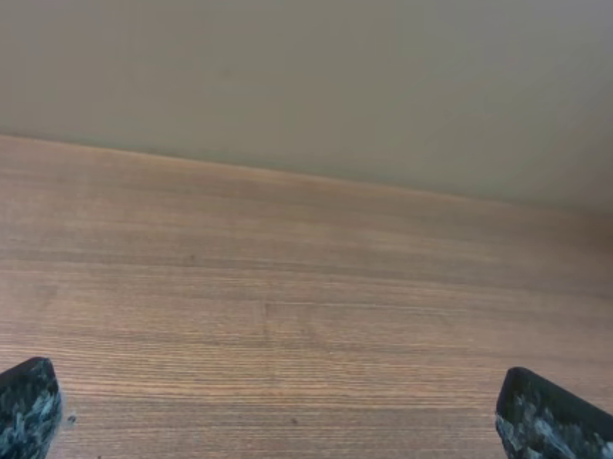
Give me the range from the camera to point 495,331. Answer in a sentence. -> The range from the camera to point 495,331 is 43.0 centimetres.
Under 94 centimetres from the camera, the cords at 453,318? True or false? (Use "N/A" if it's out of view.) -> N/A
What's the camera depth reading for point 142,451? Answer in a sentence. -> The camera's distance to point 142,451 comes out to 25.6 centimetres.
